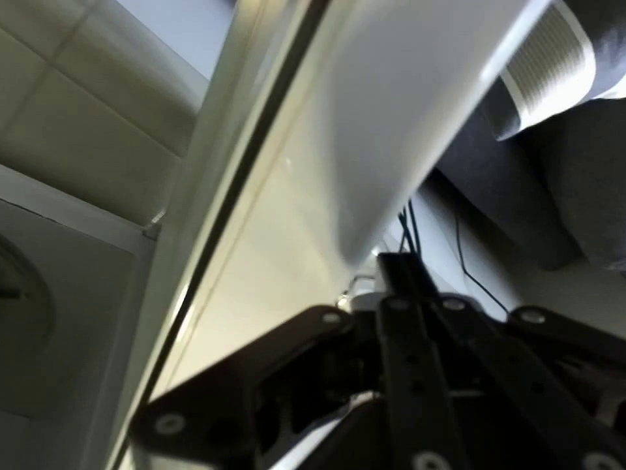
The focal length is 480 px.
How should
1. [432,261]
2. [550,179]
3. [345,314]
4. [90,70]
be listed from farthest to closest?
[550,179]
[432,261]
[90,70]
[345,314]

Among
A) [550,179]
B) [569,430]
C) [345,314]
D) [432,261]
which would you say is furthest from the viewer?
[550,179]

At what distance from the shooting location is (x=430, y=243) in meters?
0.712

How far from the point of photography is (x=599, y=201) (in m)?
0.746

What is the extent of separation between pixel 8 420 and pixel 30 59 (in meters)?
0.455

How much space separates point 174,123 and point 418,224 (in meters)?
0.407

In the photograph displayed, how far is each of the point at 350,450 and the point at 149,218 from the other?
1.488 ft

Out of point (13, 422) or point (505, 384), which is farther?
point (13, 422)

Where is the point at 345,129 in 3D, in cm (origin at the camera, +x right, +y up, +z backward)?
(0.9, 2.9, -13.2)

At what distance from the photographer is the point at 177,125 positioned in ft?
1.419

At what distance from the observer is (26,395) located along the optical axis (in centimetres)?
57.6

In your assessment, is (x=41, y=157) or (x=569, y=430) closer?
(x=569, y=430)

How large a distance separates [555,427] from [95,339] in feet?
1.715

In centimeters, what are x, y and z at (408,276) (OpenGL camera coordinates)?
(3.0, -1.3, -15.2)

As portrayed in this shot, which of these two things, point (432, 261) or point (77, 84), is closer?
point (77, 84)

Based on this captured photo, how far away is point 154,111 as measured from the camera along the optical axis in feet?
1.384

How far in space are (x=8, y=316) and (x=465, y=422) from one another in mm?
532

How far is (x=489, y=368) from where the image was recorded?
0.096m

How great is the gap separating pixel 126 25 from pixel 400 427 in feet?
1.320

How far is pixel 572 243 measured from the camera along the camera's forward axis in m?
0.911

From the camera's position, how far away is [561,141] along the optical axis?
29.52 inches

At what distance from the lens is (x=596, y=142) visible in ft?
2.321

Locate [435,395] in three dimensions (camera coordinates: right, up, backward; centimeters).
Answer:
(2.2, -2.9, -8.7)
